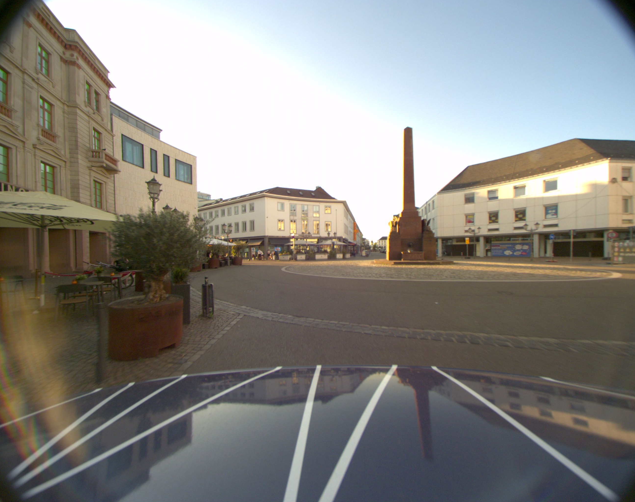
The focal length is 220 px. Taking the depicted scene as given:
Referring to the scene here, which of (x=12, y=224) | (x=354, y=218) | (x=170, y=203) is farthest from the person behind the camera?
(x=354, y=218)

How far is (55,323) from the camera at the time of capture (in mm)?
5003

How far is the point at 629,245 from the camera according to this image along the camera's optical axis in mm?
17359

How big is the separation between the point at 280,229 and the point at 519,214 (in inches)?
1483

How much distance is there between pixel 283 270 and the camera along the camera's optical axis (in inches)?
694

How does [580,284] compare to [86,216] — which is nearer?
[86,216]

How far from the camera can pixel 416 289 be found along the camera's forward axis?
27.1 ft

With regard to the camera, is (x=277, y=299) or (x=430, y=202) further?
(x=430, y=202)

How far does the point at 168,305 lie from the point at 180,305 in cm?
52

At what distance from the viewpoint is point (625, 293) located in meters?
7.05

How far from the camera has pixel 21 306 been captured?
687cm

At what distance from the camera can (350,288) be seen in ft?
29.6

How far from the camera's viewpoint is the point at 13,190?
1130 cm

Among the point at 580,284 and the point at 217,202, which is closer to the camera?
the point at 580,284

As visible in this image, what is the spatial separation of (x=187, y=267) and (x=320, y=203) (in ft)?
138

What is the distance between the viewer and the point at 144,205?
2346 cm

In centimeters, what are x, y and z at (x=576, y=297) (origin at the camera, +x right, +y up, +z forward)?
(760, -137, 651)

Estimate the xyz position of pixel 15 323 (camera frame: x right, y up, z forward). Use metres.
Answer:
(-7.00, -1.68, 5.22)

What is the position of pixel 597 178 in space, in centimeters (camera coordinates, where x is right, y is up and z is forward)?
(3356, 871, 2675)

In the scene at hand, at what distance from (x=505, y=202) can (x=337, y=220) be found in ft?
88.8

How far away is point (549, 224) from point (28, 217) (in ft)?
151

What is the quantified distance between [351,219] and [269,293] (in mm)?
59976

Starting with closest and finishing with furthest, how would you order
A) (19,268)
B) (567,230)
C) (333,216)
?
(19,268)
(567,230)
(333,216)
